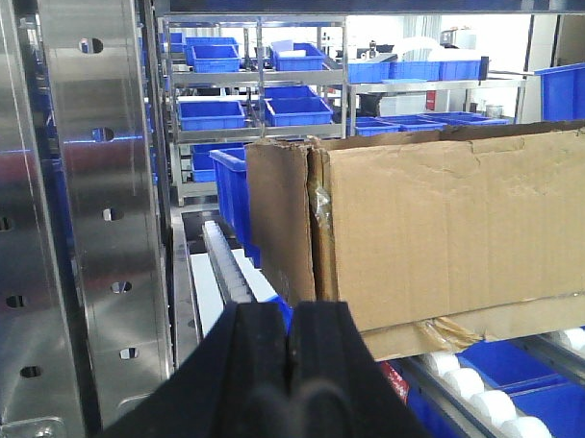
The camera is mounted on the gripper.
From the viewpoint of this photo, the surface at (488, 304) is 44.7 cm away.
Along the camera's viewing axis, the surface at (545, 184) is 43.9 cm out.
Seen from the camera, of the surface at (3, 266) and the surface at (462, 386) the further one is the surface at (462, 386).
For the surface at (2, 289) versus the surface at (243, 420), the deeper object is the surface at (2, 289).
